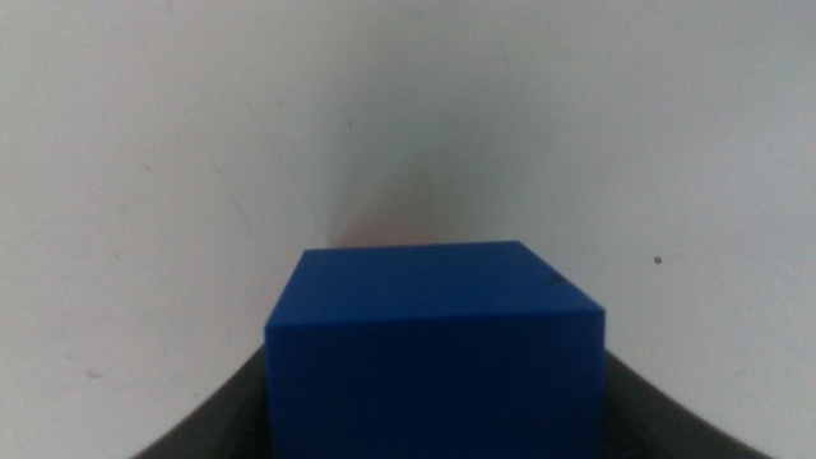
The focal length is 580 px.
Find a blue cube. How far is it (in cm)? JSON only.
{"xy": [434, 333], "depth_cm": 9.6}
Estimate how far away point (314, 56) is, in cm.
23.7
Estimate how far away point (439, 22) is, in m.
0.243
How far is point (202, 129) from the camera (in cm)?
23.3
